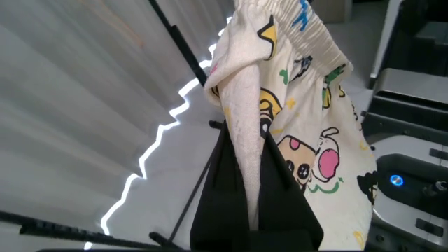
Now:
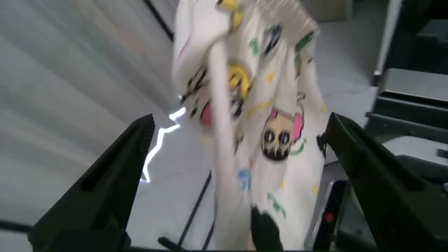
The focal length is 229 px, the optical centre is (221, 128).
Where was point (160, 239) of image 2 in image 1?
[151, 234]
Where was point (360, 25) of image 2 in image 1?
[360, 29]
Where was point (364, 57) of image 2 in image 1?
[362, 60]
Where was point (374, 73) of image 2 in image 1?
[370, 76]
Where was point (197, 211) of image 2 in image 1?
[191, 207]
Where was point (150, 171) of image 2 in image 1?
[146, 167]
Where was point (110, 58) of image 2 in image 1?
[108, 50]
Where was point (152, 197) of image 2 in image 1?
[146, 192]
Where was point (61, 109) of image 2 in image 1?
[58, 100]
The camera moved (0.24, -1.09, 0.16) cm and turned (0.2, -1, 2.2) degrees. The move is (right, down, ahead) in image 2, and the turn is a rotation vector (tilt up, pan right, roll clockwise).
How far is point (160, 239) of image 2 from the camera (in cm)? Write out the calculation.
Same point in image 1: (151, 234)
Lens distortion: small
Without the rotation = (151, 234) rotated by (-0.2, 1, -2.2) degrees = (159, 237)
Disparity in y = 237 − 239 = -2 px, too small to triangulate
Estimated depth ≈ 119.4 cm
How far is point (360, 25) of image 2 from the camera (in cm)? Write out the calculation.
Same point in image 1: (360, 29)
Lens distortion: small
Without the rotation = (360, 29) rotated by (-0.2, 1, -2.2) degrees = (361, 24)
Disparity in x = 361 − 360 = 1 px, too small to triangulate
Estimated depth ≈ 144.0 cm
